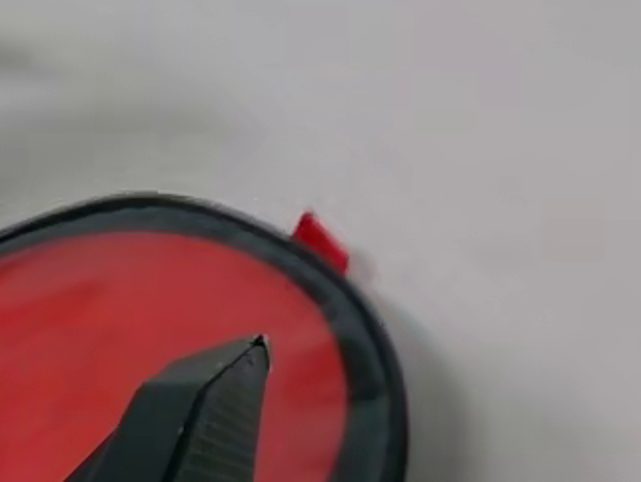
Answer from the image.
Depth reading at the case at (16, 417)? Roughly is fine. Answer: 9 in or so.
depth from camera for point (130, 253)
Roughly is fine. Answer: The camera is 10 in from point (130, 253).
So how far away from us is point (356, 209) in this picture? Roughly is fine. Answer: Around 11 in.
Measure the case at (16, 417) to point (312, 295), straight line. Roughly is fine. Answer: The distance is about 3 in.
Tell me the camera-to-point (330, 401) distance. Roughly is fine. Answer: 8 in, roughly.
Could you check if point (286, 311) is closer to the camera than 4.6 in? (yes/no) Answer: no
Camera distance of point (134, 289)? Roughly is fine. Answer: Its depth is about 10 in.
